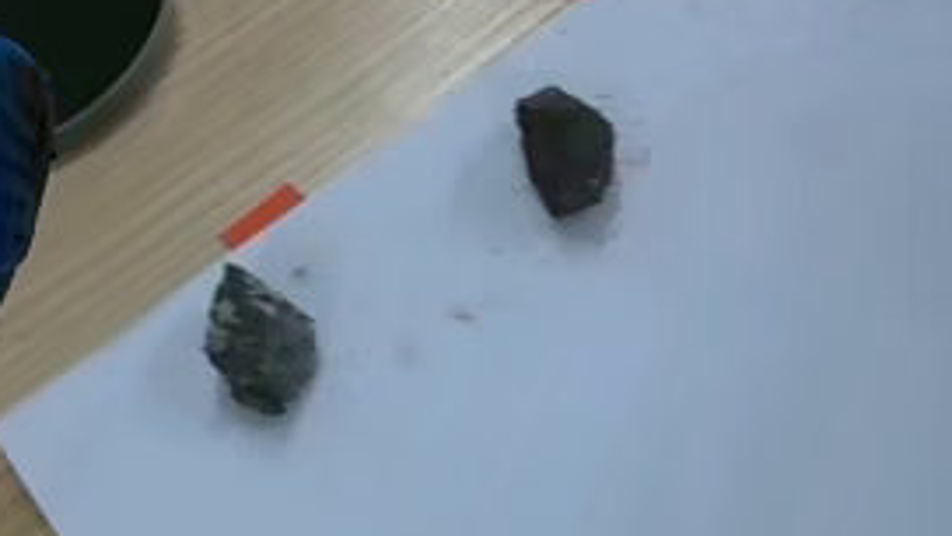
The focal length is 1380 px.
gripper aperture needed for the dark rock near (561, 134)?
Measured across, the dark rock near (561, 134) comes to 0.8 in.
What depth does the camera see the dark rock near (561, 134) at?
The dark rock near (561, 134) appears at a camera distance of 11.3 in.
